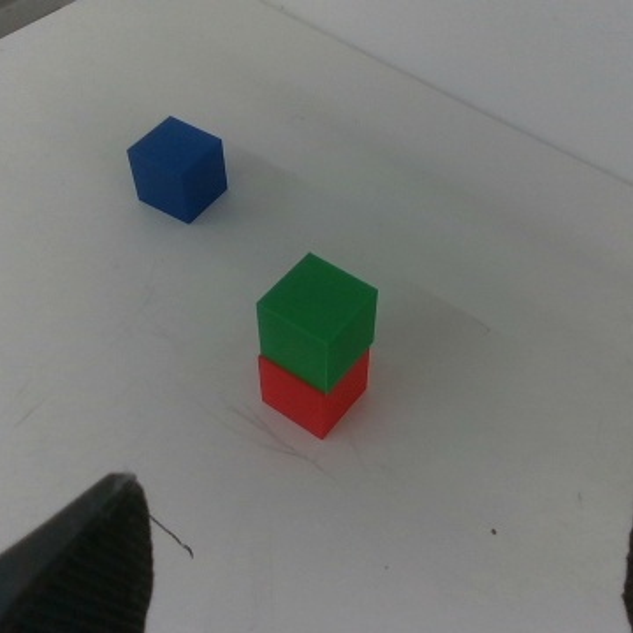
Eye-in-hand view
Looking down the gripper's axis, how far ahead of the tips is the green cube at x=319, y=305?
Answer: 321 millimetres ahead.
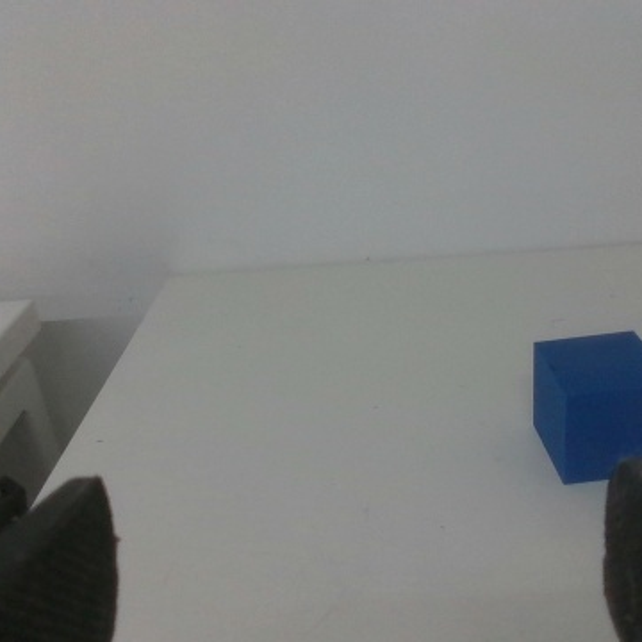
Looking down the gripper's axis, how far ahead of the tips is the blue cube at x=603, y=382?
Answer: 232 millimetres ahead.
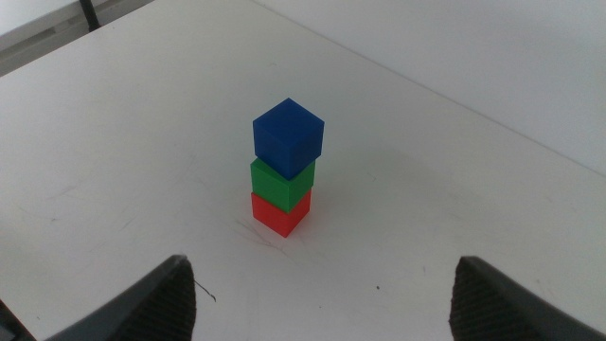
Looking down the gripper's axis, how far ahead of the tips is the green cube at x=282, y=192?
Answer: 311 millimetres ahead.
